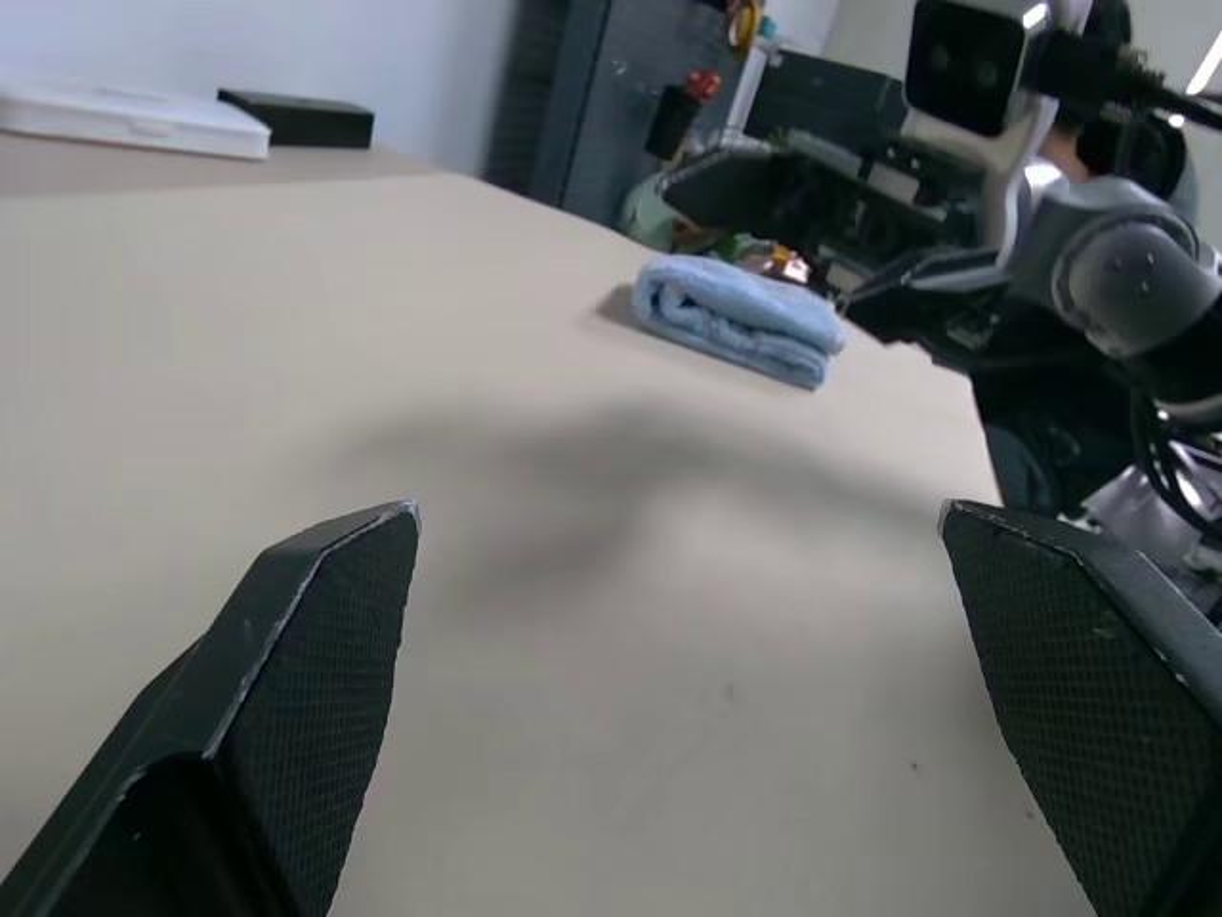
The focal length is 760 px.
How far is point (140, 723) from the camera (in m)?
0.06
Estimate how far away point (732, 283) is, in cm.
53.2
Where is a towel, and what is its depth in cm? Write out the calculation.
Location: (770, 325)
Opposite edges: (638, 279), (837, 350)
Size in the image = √((837 - 638)² + (350 - 279)²) = 211 px
True size ≈ 14.9 cm
Depth = focal length × true size / size in the image = 760 × 14.9 / 211 = 53.7 cm
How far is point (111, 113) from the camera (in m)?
0.54
